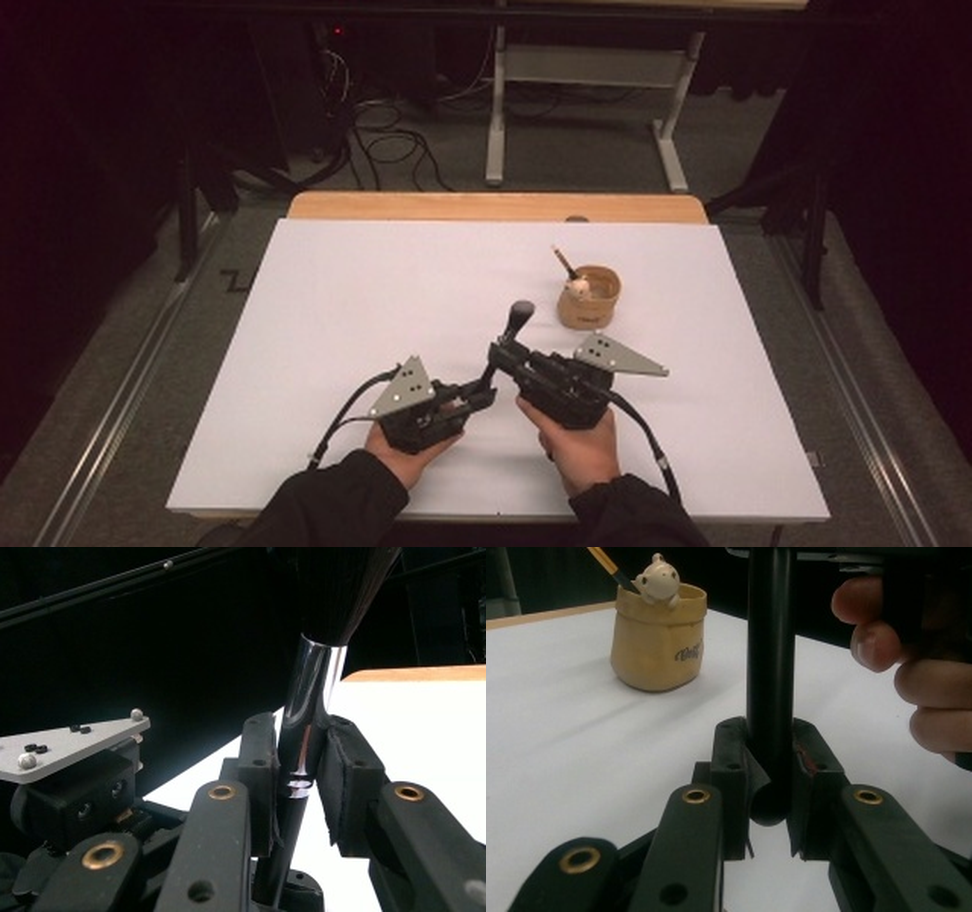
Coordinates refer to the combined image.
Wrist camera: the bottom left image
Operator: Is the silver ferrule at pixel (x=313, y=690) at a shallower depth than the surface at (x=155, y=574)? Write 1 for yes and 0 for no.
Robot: 1
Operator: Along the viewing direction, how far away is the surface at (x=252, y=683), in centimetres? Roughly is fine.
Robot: Depth: 133 cm.
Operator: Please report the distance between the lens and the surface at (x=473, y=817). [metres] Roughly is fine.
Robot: It's 0.22 m away.
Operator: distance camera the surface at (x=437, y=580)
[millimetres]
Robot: Roughly 1253 mm from the viewpoint.
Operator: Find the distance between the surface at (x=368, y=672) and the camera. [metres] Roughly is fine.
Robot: It's 0.63 m away.
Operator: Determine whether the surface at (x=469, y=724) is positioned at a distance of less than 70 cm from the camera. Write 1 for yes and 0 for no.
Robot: 1
